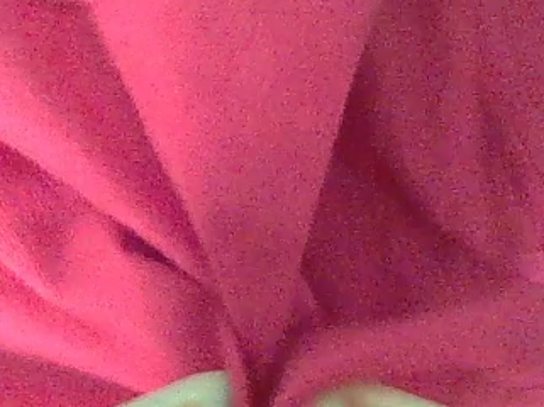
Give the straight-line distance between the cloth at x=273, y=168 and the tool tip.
The gap is 50 mm.
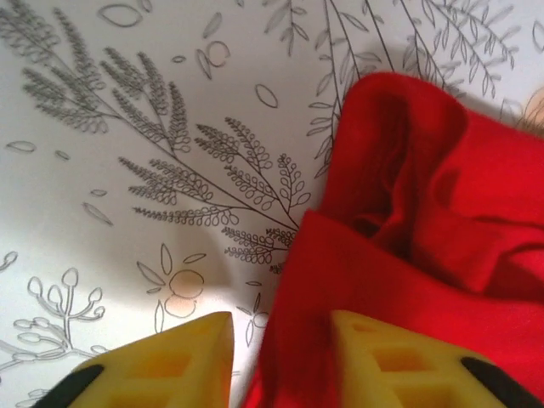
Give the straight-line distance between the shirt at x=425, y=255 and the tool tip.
The gap is 47 mm.
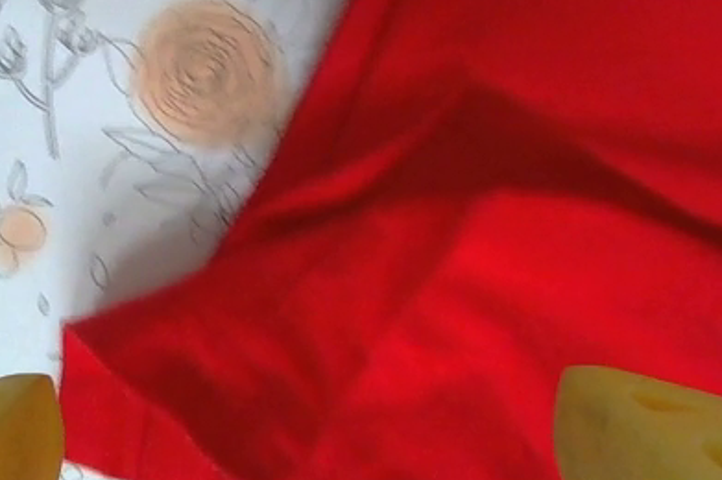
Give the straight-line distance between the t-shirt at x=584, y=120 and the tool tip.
The gap is 130 mm.
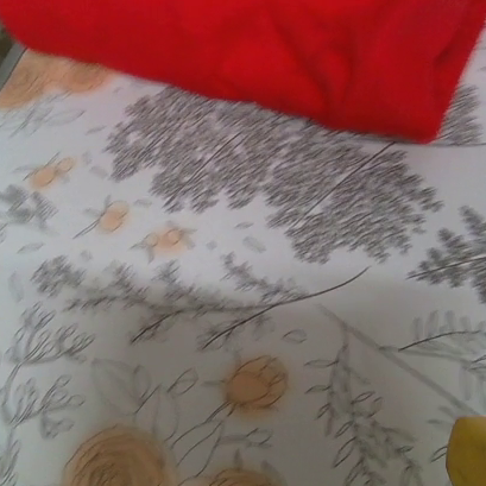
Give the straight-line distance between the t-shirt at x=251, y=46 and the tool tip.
The gap is 150 mm.
